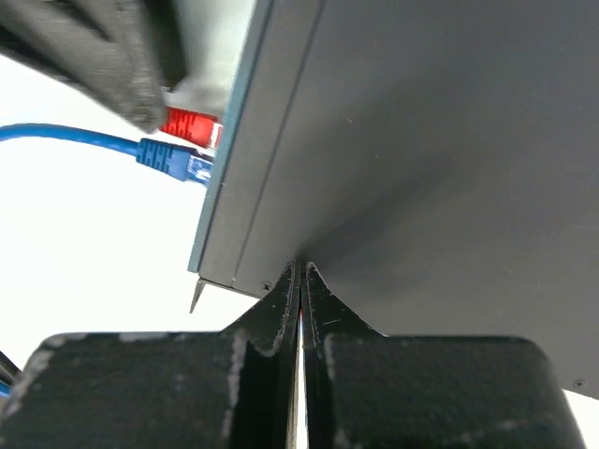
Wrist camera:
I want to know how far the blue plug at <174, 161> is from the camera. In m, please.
It's about 0.14 m away.

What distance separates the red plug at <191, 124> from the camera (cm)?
15 cm or so.

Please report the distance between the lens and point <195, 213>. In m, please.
0.19 m, roughly.

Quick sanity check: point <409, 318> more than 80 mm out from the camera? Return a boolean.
True

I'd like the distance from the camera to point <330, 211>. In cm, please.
14 cm.

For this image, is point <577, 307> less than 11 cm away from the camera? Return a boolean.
False

